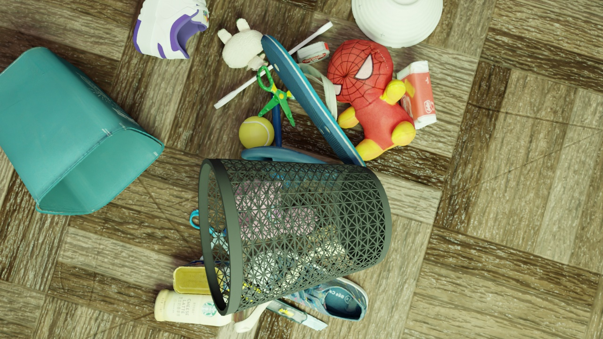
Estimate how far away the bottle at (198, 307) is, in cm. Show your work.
Opposite edges: (154, 307), (232, 314)
Physical size parallel to the image plane ≈ 14.3 cm
Size in pixels = √((232 − 154)² + (314 − 307)²) = 78 px
Focal length ≈ 430 px
Distance from the camera = focal length × physical size ÷ size in pixels = 430 × 14.3 ÷ 78 = 78.8 cm
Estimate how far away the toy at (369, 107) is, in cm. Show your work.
Opposite edges: (367, 40), (367, 161)
Physical size parallel to the image plane ≈ 21.9 cm
Size in pixels = 161 − 40 = 121 px
Distance from the camera = focal length × physical size ÷ size in pixels = 430 × 21.9 ÷ 121 = 77.8 cm
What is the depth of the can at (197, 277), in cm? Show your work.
Opposite edges: (173, 278), (225, 278)
Physical size parallel to the image plane ≈ 9.4 cm
Size in pixels = 225 − 173 = 52 px
Distance from the camera = focal length × physical size ÷ size in pixels = 430 × 9.4 ÷ 52 = 77.7 cm
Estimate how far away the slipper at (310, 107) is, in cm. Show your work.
Opposite edges: (264, 35), (354, 164)
Physical size parallel to the image plane ≈ 26.9 cm
Size in pixels = √((354 − 264)² + (164 − 35)²) = 157 px
Distance from the camera = focal length × physical size ÷ size in pixels = 430 × 26.9 ÷ 157 = 73.7 cm
